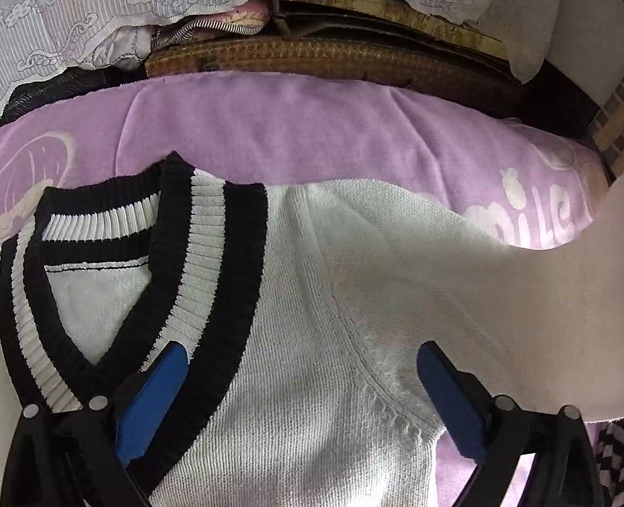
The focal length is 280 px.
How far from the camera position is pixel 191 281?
0.140m

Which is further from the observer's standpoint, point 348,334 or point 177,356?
point 348,334

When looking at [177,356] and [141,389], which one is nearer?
[141,389]

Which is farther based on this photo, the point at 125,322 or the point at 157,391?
the point at 125,322

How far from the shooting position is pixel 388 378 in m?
0.131

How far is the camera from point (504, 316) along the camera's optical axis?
0.159 m

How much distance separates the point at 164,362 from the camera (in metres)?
0.084

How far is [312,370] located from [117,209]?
0.161 m

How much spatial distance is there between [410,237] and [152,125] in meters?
0.207

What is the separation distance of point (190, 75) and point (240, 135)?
0.218m

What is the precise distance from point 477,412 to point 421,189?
15.6 centimetres

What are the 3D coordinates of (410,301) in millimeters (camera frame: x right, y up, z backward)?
(58, -28, -155)

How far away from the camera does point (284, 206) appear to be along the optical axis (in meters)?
0.164

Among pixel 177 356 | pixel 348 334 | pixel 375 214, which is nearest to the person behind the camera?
pixel 177 356

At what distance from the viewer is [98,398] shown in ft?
0.190

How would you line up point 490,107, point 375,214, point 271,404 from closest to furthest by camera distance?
point 271,404 → point 375,214 → point 490,107

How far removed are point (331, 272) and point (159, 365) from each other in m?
0.101

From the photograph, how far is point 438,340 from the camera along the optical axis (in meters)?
0.145

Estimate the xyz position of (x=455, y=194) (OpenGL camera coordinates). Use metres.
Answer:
(0.108, 0.046, -0.187)

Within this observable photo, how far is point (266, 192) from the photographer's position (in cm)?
16.0

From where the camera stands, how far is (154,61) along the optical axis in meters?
0.263

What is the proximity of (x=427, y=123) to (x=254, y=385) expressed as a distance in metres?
0.235

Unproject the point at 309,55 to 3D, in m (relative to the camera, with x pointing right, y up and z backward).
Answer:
(0.000, 0.282, -0.324)
